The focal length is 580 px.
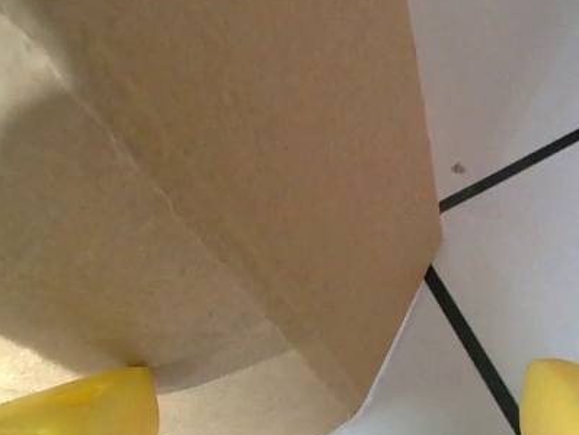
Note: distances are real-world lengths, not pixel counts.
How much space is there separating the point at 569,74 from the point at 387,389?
4.38 inches

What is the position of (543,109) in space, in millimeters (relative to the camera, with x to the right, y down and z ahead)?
(78, -33, 169)

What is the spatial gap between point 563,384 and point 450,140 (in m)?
0.108

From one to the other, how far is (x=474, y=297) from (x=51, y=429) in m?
0.107

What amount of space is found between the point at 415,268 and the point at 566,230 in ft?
0.137

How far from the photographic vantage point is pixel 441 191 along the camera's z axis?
167mm

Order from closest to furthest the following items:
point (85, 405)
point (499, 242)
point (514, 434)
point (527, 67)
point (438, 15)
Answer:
1. point (85, 405)
2. point (514, 434)
3. point (499, 242)
4. point (527, 67)
5. point (438, 15)

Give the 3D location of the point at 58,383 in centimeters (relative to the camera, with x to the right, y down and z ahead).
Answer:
(-3.6, 2.6, 9.3)

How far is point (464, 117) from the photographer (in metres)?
0.177

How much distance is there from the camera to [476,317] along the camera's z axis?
0.145 meters

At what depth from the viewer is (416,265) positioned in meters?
0.149

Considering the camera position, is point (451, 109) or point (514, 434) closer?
point (514, 434)

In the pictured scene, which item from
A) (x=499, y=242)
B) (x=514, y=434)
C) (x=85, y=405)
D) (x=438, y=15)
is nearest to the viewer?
(x=85, y=405)

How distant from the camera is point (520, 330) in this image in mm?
140

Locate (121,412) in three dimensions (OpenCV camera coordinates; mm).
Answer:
(-24, 27, 84)

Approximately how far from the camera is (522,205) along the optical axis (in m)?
0.156

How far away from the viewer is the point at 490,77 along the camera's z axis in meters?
0.182

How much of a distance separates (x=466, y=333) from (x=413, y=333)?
0.043ft

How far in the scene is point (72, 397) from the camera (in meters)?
0.083

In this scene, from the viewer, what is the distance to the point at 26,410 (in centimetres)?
7.9

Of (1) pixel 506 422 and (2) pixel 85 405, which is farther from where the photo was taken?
(1) pixel 506 422

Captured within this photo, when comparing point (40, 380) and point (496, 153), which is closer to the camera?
point (40, 380)

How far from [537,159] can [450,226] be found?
3.3 cm
